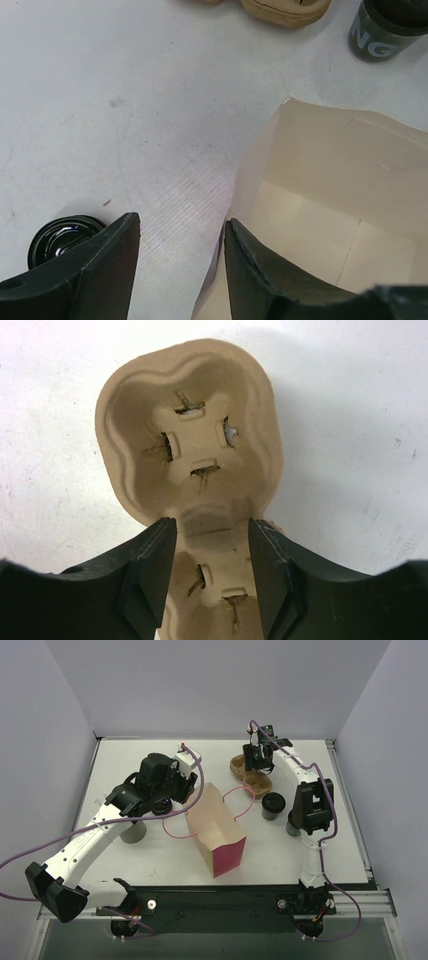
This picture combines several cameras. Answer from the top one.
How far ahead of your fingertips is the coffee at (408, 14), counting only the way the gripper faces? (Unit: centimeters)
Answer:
24 centimeters
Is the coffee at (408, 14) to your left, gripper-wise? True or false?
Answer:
false
